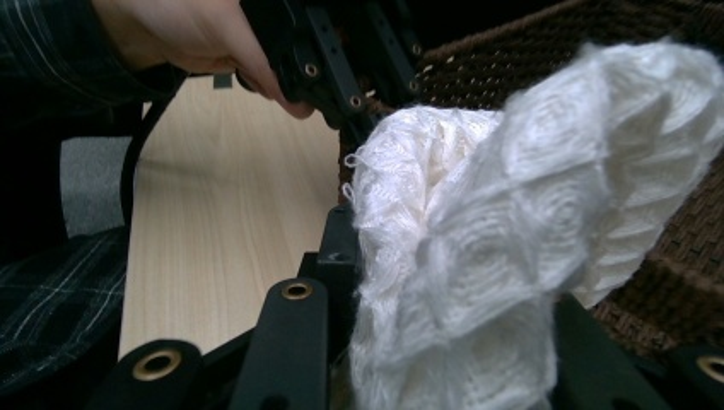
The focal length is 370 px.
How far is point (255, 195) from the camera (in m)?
0.305
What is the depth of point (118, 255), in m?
0.306
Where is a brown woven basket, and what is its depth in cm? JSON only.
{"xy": [661, 313], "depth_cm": 12.2}
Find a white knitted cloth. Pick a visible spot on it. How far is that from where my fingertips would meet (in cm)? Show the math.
Where the fingertips would meet: at (390, 226), depth ≈ 11.2 cm
White knitted cloth: at (516, 200), depth ≈ 5.8 cm
Ahead = object depth - fingertip depth = 5.8 - 11.2 = -5.4 cm
Right of the fingertips ≈ 1.5 cm
Down from the fingertips ≈ -0.7 cm
Straight-line distance = √(ahead² + right² + down²) = √((-5.4)² + 1.5² + (-0.7)²) = 5.6 cm
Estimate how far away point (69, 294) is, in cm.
27.6
